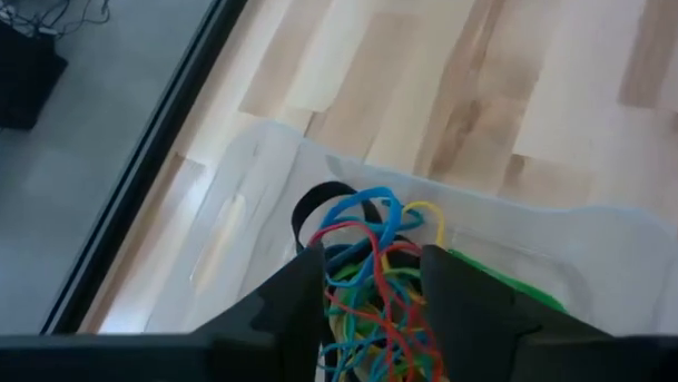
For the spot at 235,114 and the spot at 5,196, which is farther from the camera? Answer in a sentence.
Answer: Between the spot at 235,114 and the spot at 5,196, the more distant from the lens is the spot at 5,196.
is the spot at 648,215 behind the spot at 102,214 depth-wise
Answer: no
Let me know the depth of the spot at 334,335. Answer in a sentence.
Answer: The spot at 334,335 lies at roughly 18.7cm from the camera.
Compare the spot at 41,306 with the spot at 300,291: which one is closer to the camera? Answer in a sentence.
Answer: Looking at the spot at 41,306 and the spot at 300,291, the camera sits closer to the spot at 300,291.
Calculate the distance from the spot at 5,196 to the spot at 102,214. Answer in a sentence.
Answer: A straight line from the spot at 5,196 to the spot at 102,214 would be 230.5cm long.
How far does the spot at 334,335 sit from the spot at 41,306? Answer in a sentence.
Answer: The 3D distance between the spot at 41,306 and the spot at 334,335 comes to 197.5cm.
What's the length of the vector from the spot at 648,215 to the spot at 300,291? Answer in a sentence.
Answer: Measured point to point, the spot at 648,215 and the spot at 300,291 are 20.0cm apart.
